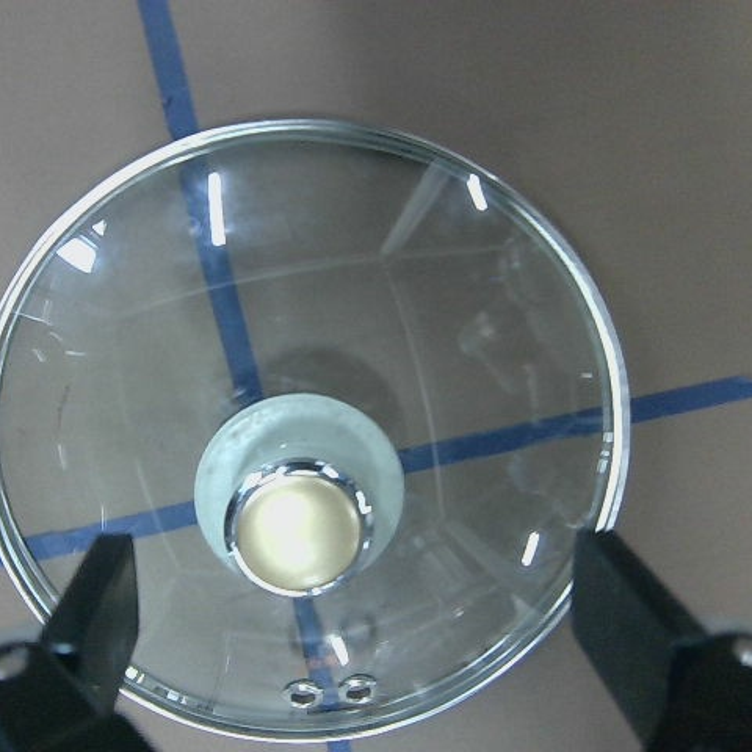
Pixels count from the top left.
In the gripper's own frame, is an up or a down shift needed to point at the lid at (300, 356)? up
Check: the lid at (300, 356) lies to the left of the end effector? yep
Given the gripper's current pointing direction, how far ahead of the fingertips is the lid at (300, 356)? 11.2 cm
